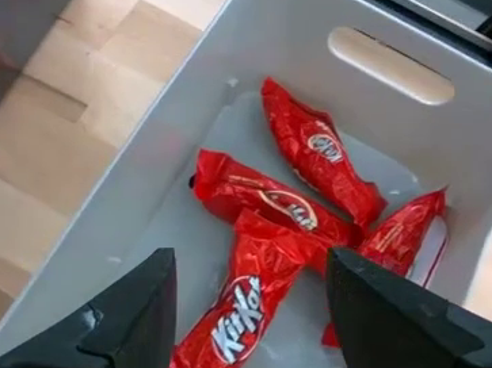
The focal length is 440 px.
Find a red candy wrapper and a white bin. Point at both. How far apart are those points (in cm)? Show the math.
Red candy wrapper: at (302, 129), depth ≈ 21.8 cm
White bin: at (475, 144), depth ≈ 19.0 cm
Difference across the image ≈ 7.0 cm
Depth difference = 21.8 - 19.0 = 2.8 cm
Distance = √(difference across the image² + depth difference²) = √(7.0² + 2.8²) = 7.5 cm
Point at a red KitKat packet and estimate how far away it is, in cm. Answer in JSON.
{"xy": [273, 250], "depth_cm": 19.5}
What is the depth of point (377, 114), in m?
0.217
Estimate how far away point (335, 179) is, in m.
0.211
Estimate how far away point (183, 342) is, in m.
0.191
